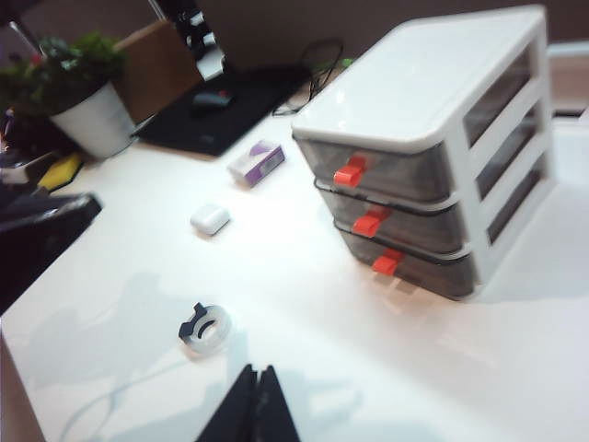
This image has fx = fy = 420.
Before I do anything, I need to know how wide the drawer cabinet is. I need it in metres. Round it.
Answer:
0.21
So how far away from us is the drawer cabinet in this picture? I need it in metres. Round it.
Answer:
0.25
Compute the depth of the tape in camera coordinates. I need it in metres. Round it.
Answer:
0.43
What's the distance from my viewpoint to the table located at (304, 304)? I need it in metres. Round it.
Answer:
0.40
